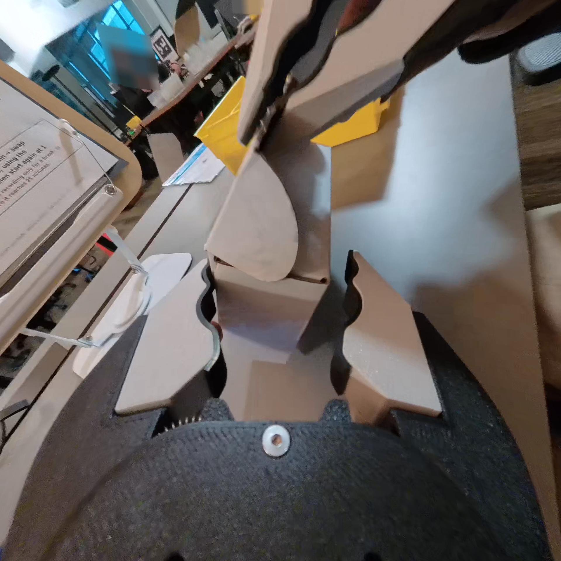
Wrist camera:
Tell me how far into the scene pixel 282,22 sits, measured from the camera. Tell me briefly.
Pixel 282,22 sits about 8.7 centimetres away.

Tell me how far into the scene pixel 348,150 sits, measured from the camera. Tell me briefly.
Pixel 348,150 sits about 33.0 centimetres away.

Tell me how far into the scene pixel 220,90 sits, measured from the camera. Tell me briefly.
Pixel 220,90 sits about 287.5 centimetres away.

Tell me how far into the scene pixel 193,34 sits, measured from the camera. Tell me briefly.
Pixel 193,34 sits about 204.1 centimetres away.

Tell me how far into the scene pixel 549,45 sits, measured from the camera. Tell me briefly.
Pixel 549,45 sits about 21.3 centimetres away.

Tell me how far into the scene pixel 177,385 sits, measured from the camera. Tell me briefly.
Pixel 177,385 sits about 6.5 centimetres away.

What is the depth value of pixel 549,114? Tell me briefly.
Looks like 102.6 centimetres.

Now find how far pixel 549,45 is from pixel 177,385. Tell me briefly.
Straight line: 39.3 centimetres.

